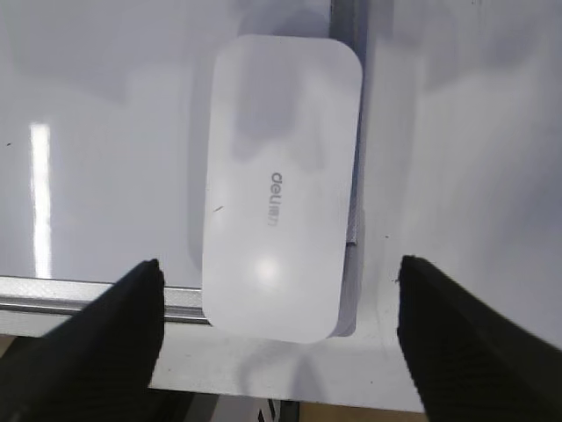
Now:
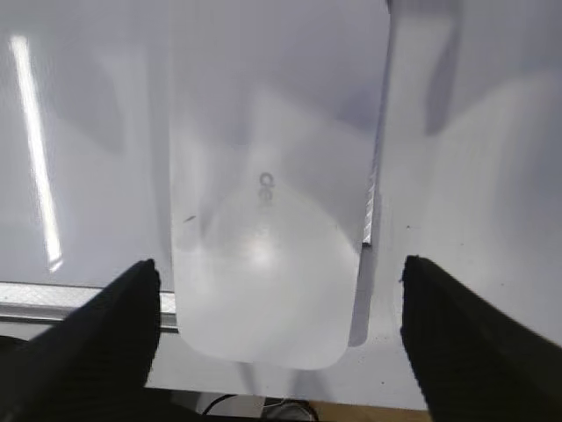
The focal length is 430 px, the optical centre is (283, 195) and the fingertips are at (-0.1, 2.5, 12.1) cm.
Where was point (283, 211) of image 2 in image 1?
[289, 205]
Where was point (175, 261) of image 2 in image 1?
[205, 246]
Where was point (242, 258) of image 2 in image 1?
[257, 242]
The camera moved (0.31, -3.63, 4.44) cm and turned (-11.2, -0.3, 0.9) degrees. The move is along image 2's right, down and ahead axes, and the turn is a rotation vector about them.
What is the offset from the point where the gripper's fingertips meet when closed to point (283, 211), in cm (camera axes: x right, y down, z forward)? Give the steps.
Same point in image 1: (289, 205)
Lens distortion: small
Corrected for the turn = (289, 205) rotated by (11.2, 0.3, -0.9) degrees = (291, 120)
Parallax in y = 120 - 211 = -91 px
Pixels from centre = 120 - 195 = -75 px
Depth = (focal length * move down - pixels from centre * move ahead) / parallax = (430 * (-3.63) - (-75) * 4.44) / (-91) = (-1560.9 - (-333)) / (-91) = -1227.9 / (-91) = 13.5 cm
Right of the camera = (x - centre x) * depth / focal length = (283 - 283) * 13.5 / 430 = 0.0 cm
Down from the camera = (y - centre y) * depth / focal length = (211 - 195) * 13.5 / 430 = 0.5 cm
From the fingertips = (right, down, depth) - fingertips = (0.0, 0.5, 13.5) - (-0.1, 2.5, 12.1) = (0.1, -2.0, 1.4) cm
Would the fingertips close on that exact spot? no
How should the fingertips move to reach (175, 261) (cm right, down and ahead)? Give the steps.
Same point in image 1: (205, 246)
Lens distortion: small
Corrected for the turn = (205, 246) rotated by (11.2, 0.3, -0.9) degrees = (208, 163)
Parallax in y = 163 - 261 = -98 px
Pixels from centre = 163 - 195 = -32 px
Depth = (focal length * move down - pixels from centre * move ahead) / parallax = (430 * (-3.63) - (-32) * 4.44) / (-98) = (-1560.9 - (-142.08)) / (-98) = -1418.82 / (-98) = 14.5 cm
Right of the camera = (x - centre x) * depth / focal length = (175 - 283) * 14.5 / 430 = -3.6 cm
Down from the camera = (y - centre y) * depth / focal length = (261 - 195) * 14.5 / 430 = 2.2 cm
From the fingertips = (right, down, depth) - fingertips = (-3.6, 2.2, 14.5) - (-0.1, 2.5, 12.1) = (-3.5, -0.3, 2.4) cm
Would the fingertips close on that exact spot? no
